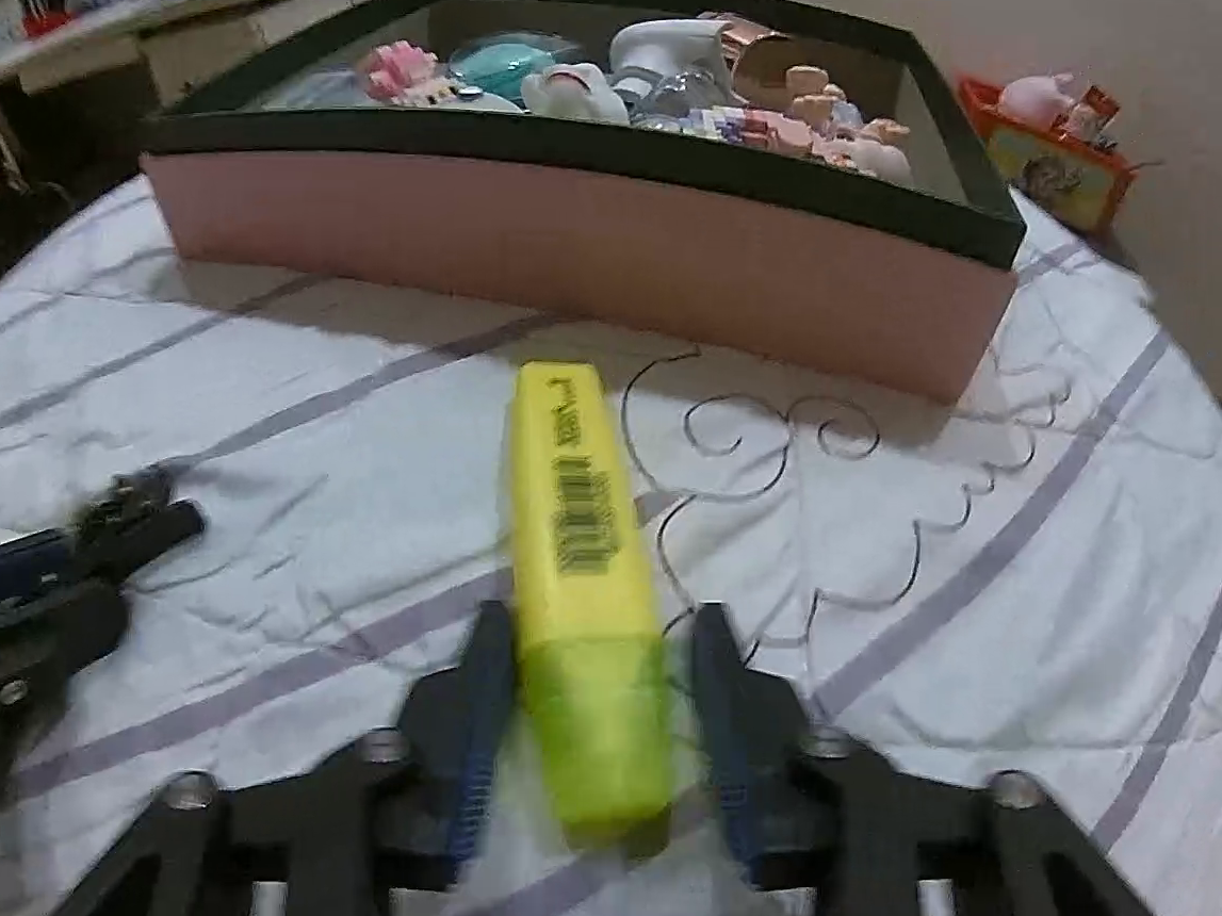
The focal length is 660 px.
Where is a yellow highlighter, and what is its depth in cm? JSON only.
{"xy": [585, 548], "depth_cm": 12.0}
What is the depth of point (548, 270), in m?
0.174
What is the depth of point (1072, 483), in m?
0.146
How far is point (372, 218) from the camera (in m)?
0.175
